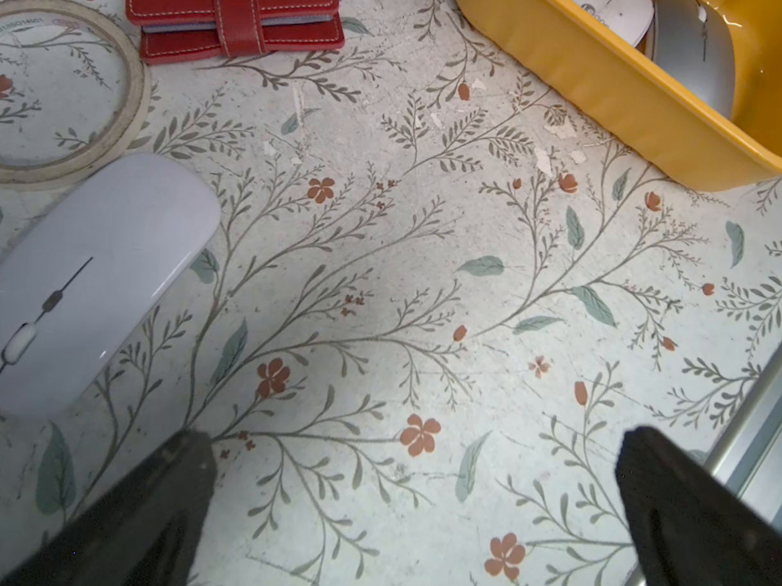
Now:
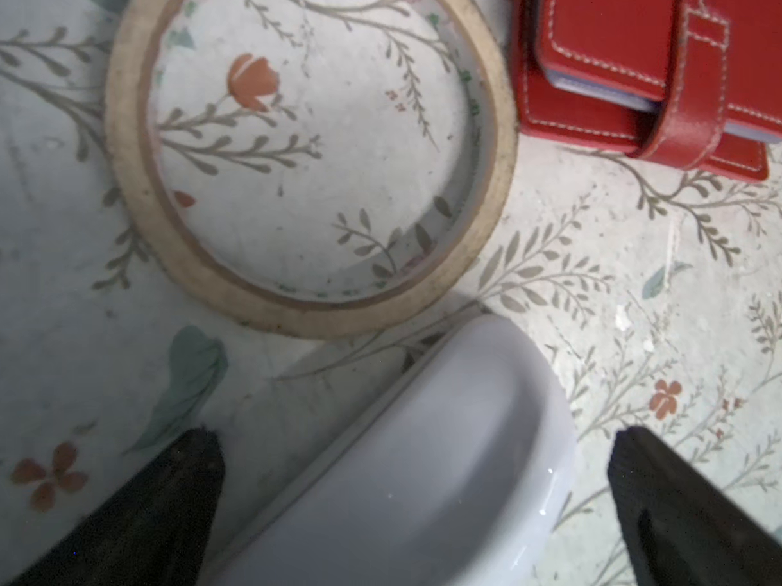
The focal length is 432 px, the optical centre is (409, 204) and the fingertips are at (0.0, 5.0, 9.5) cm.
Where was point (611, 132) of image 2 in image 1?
[199, 47]
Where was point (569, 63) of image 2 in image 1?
[146, 18]
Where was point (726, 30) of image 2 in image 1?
out of view
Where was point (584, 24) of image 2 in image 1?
out of view
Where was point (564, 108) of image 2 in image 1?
[165, 43]
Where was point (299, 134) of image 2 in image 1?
[27, 102]
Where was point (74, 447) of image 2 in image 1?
out of view
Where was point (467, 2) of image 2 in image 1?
[99, 16]
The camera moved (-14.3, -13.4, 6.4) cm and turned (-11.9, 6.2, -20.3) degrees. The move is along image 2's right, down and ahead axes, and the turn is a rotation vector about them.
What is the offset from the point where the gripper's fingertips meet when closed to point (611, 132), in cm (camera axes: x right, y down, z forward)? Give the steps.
In image 1: (199, 47)
Lens distortion: small
Without the rotation = (199, 47) rotated by (11.9, -6.2, 20.3) degrees = (206, -165)
Disparity in x = 206 − 611 = -405 px
Pixels from centre = 206 − 409 = -203 px
Depth = (focal length × move right − pixels from centre × move ahead) ÷ disparity = (432 × (-14.3) − (-203) × 6.4) ÷ (-405) = (-6177.6 − (-1299.2)) ÷ (-405) = -4878.4 ÷ (-405) = 12.0 cm
Right of the camera = (x − centre x) × depth ÷ focal length = (611 − 409) × 12.0 ÷ 432 = 5.6 cm
Down from the camera = (y − centre y) × depth ÷ focal length = (132 − 204) × 12.0 ÷ 432 = -2.0 cm
Offset = (right, down, depth) − fingertips = (5.6, -2.0, 12.0) − (0.0, 5.0, 9.5) = (5.6, -7.0, 2.5) cm
If I closed now, would that point be between the fingertips? no
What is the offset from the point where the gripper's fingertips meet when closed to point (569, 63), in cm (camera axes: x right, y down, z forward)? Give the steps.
In image 1: (146, 18)
Lens distortion: small
Without the rotation = (146, 18) rotated by (11.9, -6.2, 20.3) degrees = (151, -233)
Disparity in x = 151 − 569 = -418 px
Pixels from centre = 151 − 409 = -258 px
Depth = (focal length × move right − pixels from centre × move ahead) ÷ disparity = (432 × (-14.3) − (-258) × 6.4) ÷ (-418) = (-6177.6 − (-1651.2)) ÷ (-418) = -4526.4 ÷ (-418) = 10.8 cm
Right of the camera ≈ 4.0 cm
Down from the camera ≈ -3.3 cm
Offset = (right, down, depth) − fingertips = (4.0, -3.3, 10.8) − (0.0, 5.0, 9.5) = (4.0, -8.3, 1.3) cm
If I closed now, would that point be between the fingertips? no
